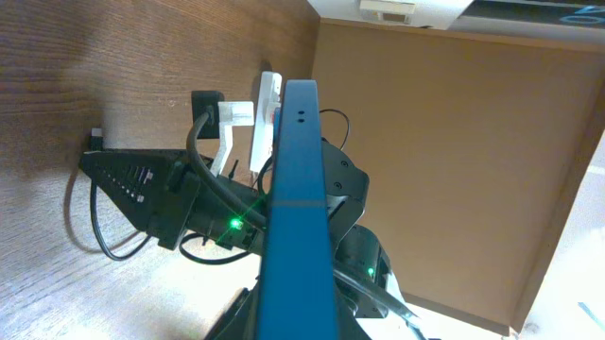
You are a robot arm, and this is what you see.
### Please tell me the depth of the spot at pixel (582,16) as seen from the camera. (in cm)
63

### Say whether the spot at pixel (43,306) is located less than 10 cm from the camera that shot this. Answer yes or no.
No.

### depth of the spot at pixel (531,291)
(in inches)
36

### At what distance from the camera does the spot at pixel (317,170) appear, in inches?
4

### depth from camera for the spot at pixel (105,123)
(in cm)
28

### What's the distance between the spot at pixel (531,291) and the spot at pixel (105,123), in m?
1.15

